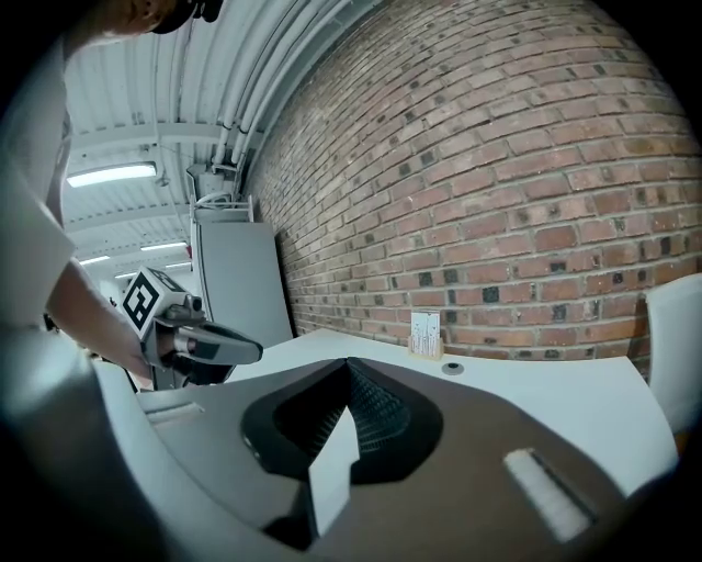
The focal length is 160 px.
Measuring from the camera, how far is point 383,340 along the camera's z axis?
637 millimetres

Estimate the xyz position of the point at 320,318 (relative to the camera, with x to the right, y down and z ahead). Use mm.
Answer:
(-169, 242, 957)

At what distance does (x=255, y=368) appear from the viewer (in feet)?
1.785

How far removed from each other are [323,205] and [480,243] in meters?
0.690

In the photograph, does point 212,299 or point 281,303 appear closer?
point 212,299

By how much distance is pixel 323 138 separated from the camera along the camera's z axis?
70.4 cm

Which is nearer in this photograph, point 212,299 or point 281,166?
point 212,299

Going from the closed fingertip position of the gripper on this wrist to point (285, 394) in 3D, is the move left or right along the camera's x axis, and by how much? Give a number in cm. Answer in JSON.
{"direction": "left", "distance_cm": 1.9}

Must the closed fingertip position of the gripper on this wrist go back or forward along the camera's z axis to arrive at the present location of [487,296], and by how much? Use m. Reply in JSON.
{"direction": "forward", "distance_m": 0.250}

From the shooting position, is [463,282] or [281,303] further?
[281,303]

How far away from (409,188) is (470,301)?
0.378 meters

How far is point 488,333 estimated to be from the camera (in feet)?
1.176

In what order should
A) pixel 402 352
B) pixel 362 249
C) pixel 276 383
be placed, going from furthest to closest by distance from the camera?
pixel 362 249
pixel 402 352
pixel 276 383

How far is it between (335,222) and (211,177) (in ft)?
7.203

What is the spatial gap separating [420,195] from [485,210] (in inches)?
7.38

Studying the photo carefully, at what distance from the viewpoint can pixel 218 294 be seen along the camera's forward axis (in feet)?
2.775

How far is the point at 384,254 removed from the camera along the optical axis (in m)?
0.575

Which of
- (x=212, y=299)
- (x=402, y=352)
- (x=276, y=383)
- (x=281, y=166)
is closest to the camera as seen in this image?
(x=276, y=383)

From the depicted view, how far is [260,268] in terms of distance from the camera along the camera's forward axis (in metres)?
1.049

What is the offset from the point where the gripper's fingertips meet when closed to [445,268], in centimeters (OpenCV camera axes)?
(28.0, -8.0, 32.4)

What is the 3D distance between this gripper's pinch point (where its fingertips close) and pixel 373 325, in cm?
58.4

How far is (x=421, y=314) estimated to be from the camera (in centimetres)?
47.4

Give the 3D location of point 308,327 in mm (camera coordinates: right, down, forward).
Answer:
(-277, 339, 1090)

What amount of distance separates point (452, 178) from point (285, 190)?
1071 mm

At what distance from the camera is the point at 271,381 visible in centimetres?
6.7

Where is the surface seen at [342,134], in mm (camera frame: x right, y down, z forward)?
(-29, -647, 609)

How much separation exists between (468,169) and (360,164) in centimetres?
40.1
